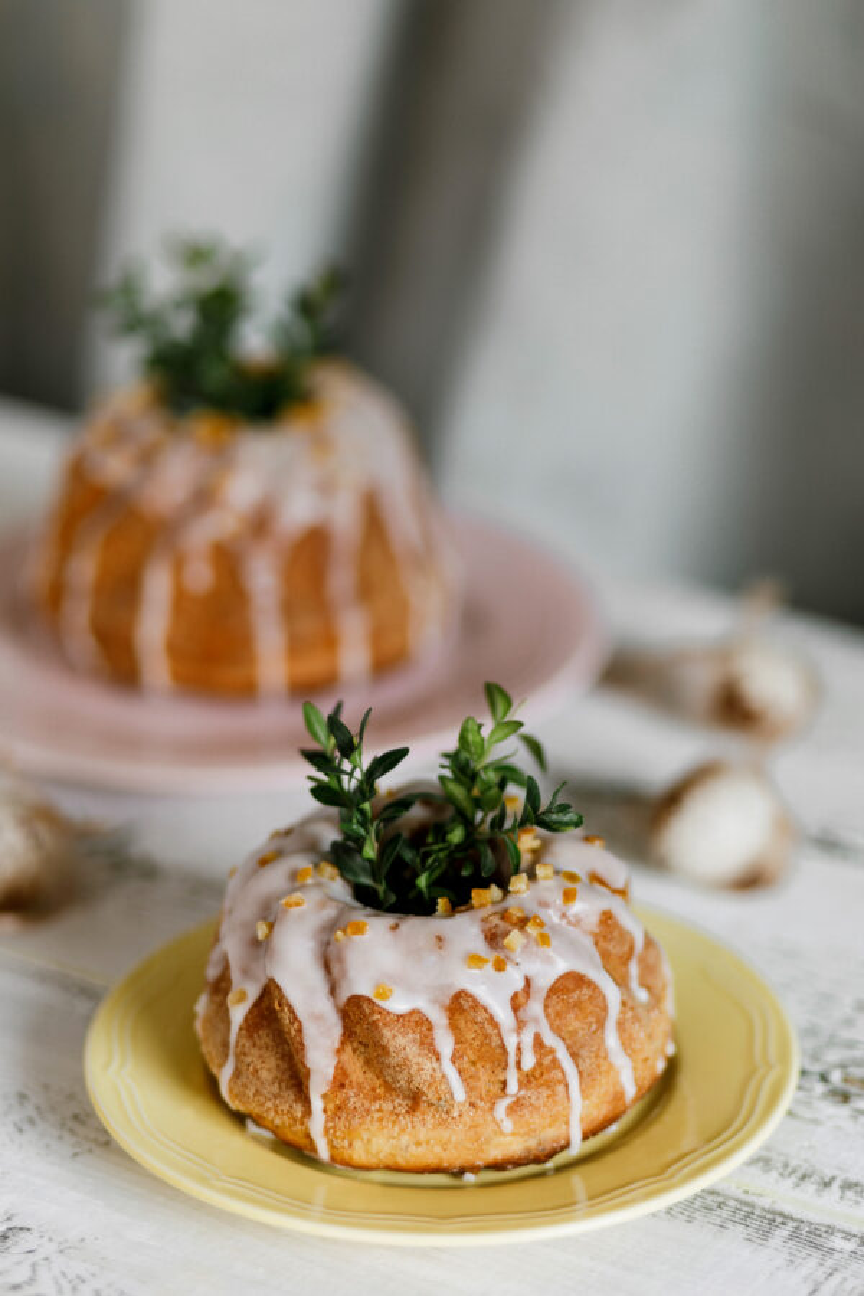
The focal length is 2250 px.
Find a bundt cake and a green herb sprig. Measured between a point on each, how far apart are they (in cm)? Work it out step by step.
Bundt cake: pixel (434, 985), depth ≈ 65.3 cm
Green herb sprig: pixel (451, 818), depth ≈ 70.1 cm
Difference in the image plane ≈ 4.5 cm
Depth difference = 70.1 − 65.3 = 4.8 cm
Distance = √(difference in the image plane² + depth difference²) = √(4.5² + 4.8²) = 6.6 cm
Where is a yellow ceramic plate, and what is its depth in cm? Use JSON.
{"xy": [448, 1211], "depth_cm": 63.6}
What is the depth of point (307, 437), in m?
1.013
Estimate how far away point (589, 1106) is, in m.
0.667
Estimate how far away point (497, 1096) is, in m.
0.657
